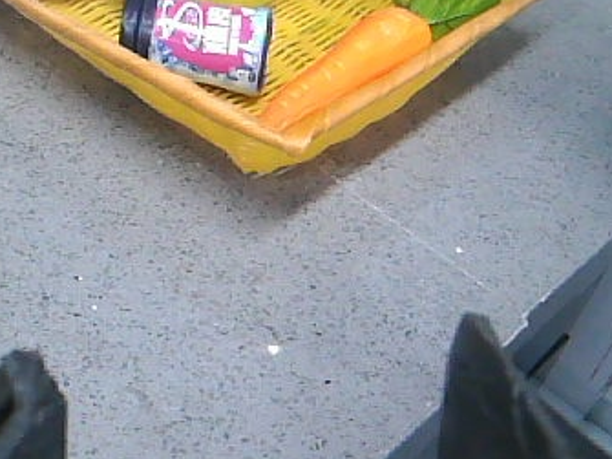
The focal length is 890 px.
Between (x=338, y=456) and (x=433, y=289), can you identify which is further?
(x=433, y=289)

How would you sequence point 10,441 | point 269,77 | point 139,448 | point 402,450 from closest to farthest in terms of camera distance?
1. point 10,441
2. point 139,448
3. point 402,450
4. point 269,77

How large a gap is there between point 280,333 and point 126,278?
2.92 inches

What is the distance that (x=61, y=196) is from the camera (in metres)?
0.433

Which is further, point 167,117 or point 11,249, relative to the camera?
point 167,117

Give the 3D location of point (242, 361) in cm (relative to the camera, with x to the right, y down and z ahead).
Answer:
(-2.7, 5.6, 38.1)

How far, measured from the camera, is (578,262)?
0.461 metres

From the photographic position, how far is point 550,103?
562mm

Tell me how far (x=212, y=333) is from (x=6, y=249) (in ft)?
0.340

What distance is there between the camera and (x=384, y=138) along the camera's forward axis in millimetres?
510

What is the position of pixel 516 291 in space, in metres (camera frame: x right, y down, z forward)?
(0.101, 0.030, 0.438)

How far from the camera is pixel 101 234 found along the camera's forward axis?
16.52 inches

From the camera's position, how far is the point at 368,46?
19.36 inches

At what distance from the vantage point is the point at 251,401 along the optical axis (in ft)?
1.205

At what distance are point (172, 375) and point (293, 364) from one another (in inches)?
2.04

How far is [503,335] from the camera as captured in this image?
41.5 centimetres

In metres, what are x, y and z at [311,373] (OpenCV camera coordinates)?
(0.002, 0.061, 0.382)

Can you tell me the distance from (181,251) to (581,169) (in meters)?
0.241

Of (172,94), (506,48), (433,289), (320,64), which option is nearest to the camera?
(172,94)

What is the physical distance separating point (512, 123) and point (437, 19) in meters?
0.077

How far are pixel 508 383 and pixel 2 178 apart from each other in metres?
0.376

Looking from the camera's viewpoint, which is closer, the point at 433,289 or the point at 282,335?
the point at 282,335

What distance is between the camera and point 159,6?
1.532 feet
